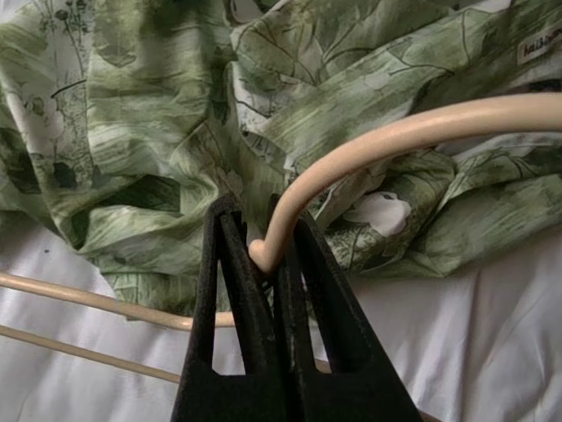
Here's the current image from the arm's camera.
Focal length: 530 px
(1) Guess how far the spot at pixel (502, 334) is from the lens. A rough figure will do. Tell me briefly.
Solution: Depth: 455 millimeters.
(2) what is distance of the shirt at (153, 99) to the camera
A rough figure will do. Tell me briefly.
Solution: About 360 millimeters.
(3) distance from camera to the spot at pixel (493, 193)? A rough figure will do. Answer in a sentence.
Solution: It's about 408 millimeters away.
